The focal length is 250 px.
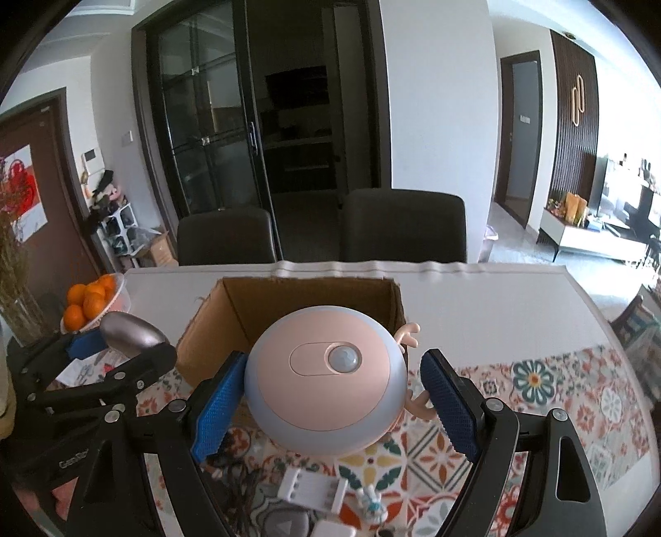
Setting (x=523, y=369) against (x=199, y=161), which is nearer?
(x=523, y=369)

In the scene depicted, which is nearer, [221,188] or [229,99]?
[229,99]

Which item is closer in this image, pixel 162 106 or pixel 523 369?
pixel 523 369

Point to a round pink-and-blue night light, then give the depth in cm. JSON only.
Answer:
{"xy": [326, 378], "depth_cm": 9.2}

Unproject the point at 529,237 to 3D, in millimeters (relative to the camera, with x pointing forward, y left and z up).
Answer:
(2148, -2128, 516)

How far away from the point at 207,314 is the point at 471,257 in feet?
5.32

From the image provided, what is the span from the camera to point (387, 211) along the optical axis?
0.71m

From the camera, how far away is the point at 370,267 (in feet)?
1.93

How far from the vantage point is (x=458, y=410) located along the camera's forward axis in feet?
0.24

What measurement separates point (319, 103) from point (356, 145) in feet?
6.26

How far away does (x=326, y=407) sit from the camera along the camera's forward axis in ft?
0.28

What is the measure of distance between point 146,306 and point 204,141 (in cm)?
126.7

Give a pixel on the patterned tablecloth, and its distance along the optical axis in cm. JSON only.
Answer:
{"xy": [537, 388], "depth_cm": 28.8}

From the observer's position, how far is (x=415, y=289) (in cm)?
51.5

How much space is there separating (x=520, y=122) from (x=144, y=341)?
403.7cm

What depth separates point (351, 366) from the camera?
9.4 cm

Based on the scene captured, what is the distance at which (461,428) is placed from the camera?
0.07m

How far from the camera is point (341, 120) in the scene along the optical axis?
1293mm

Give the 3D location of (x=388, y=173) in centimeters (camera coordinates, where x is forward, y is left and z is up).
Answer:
(123.1, -28.5, 58.3)
